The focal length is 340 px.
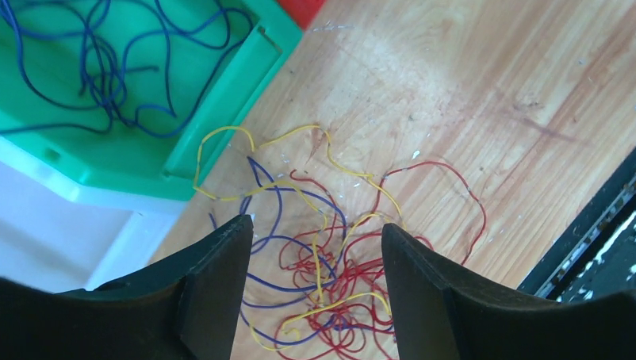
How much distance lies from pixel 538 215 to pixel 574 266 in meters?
0.064

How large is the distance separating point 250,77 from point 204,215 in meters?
0.109

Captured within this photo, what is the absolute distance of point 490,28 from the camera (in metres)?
0.225

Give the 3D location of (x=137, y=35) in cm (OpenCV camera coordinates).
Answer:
(-11.1, -8.9, 20.9)

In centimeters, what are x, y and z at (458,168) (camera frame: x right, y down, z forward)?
(10.2, -0.8, 24.7)

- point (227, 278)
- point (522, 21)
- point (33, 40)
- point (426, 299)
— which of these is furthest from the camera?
point (522, 21)

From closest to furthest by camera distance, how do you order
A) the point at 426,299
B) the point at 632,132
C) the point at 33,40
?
the point at 426,299, the point at 33,40, the point at 632,132

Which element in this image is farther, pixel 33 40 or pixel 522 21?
pixel 522 21

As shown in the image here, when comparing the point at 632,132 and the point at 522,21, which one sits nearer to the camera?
the point at 522,21

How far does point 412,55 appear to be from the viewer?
227mm

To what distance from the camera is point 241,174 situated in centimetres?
23.8

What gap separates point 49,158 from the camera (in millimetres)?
149

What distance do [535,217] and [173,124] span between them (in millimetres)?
272

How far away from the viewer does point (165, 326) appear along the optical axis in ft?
0.215

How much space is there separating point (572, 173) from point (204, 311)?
27.8 cm

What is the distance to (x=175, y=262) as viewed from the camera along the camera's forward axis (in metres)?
0.092

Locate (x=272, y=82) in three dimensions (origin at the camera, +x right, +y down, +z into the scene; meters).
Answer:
(-0.030, -0.064, 0.225)

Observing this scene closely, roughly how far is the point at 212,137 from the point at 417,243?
12.9cm

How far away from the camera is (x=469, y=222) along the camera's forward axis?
0.258 m

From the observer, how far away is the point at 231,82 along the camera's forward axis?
0.181 m

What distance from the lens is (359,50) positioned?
22.4 cm

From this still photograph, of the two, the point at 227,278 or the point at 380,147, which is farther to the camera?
the point at 380,147

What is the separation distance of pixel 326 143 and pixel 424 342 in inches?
6.54
